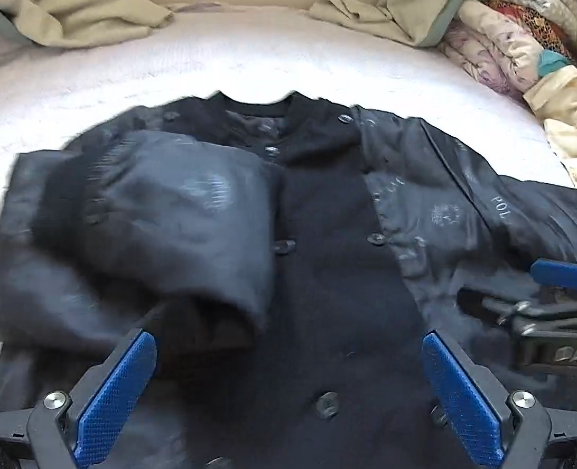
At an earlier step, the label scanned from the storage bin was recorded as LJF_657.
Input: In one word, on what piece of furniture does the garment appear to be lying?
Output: Bed
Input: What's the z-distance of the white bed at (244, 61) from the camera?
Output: It's roughly 0.473 meters from the lens.
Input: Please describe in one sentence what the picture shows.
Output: A black buttoned garment with one sleeve folded over its front lies on a white surface, with gripper jaws bearing blue pads in the foreground and rumpled fabrics in the background.
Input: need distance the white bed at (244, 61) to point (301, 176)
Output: About 0.291 meters apart.
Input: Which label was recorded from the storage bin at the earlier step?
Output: LJF_657
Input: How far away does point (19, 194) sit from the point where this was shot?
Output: The depth is 0.188 meters.
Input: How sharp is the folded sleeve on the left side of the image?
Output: Somewhat blurred
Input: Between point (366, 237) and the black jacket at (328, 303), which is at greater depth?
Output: Point (366, 237) is deeper.
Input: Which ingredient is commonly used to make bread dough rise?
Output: Yeast
